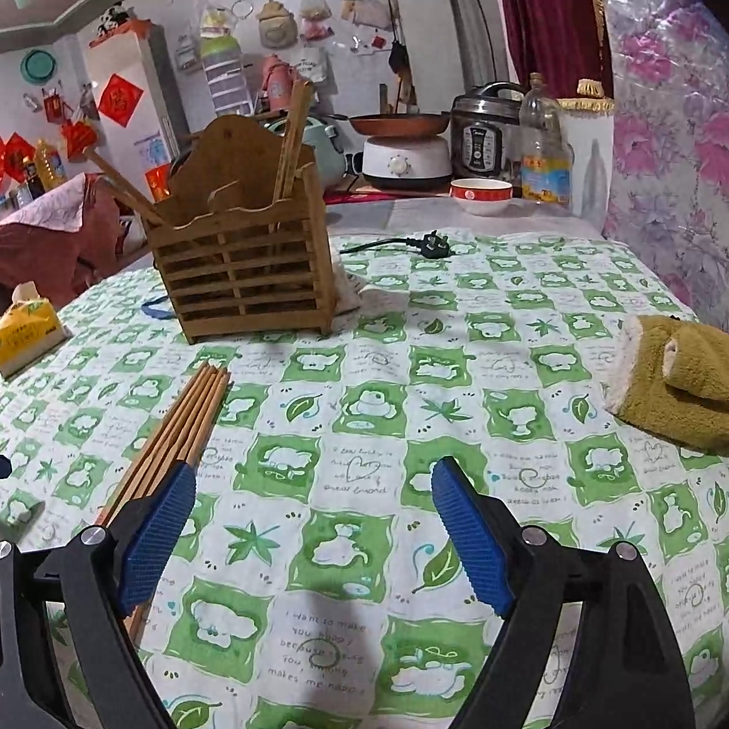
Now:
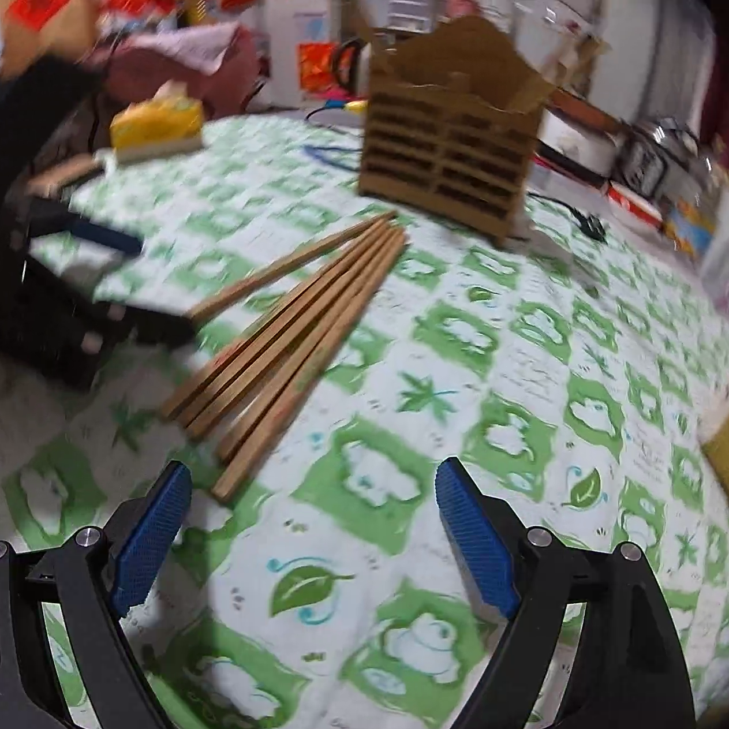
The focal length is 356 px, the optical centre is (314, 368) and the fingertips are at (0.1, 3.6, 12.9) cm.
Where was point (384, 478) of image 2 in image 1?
[226, 624]
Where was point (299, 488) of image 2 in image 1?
[168, 646]
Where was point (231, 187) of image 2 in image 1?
[89, 379]
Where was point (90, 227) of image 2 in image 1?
out of view
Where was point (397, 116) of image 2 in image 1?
[185, 260]
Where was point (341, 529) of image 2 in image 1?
[202, 672]
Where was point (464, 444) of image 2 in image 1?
[291, 574]
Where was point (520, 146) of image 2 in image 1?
[297, 233]
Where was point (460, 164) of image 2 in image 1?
[255, 278]
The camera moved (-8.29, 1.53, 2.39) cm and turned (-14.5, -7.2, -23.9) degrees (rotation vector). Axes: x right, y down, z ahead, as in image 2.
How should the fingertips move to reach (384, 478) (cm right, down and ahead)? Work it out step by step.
Match in image 1: (226, 624)
Lens distortion: too large to triangulate
Depth by eye ≈ 12.7 cm
Right of the camera ≈ 2.6 cm
Down from the camera ≈ 4.1 cm
From the fingertips = (right, down, depth) - fingertips = (2.6, 4.1, 12.7) - (0.1, 3.6, 12.9) = (2.5, 0.5, -0.2) cm
Between the fingers? maybe
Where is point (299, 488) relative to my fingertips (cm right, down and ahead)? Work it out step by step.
Match in image 1: (168, 646)
Lens distortion: too large to triangulate
Depth by eye ≈ 12.3 cm
Right of the camera ≈ -0.5 cm
Down from the camera ≈ 4.3 cm
From the fingertips = (right, down, depth) - fingertips = (-0.5, 4.3, 12.3) - (0.1, 3.6, 12.9) = (-0.6, 0.7, -0.6) cm
Between the fingers? yes
